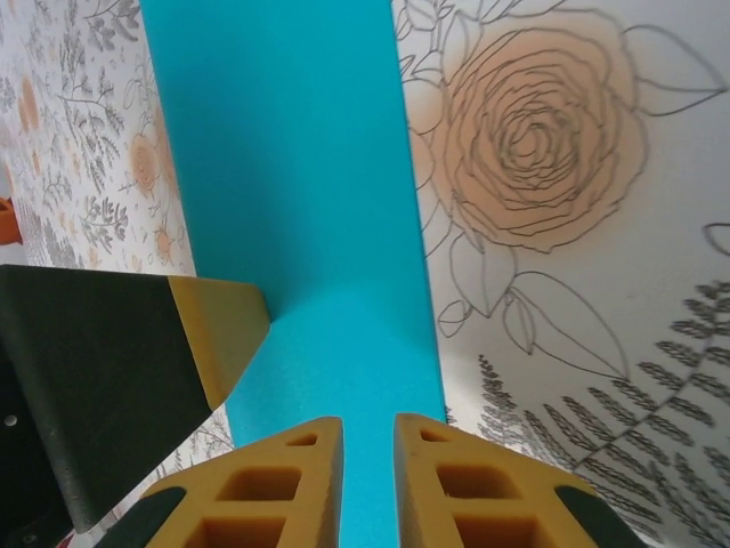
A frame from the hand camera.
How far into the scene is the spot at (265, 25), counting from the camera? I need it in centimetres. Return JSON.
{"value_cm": 12.3}
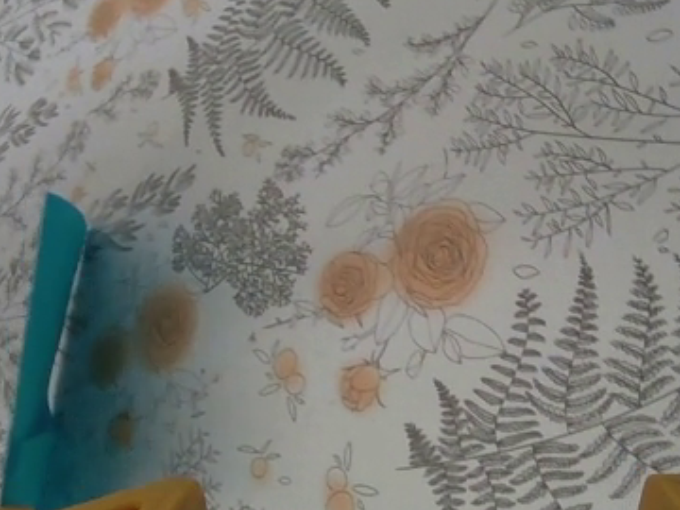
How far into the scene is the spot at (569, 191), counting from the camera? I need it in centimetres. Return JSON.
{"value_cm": 24.4}
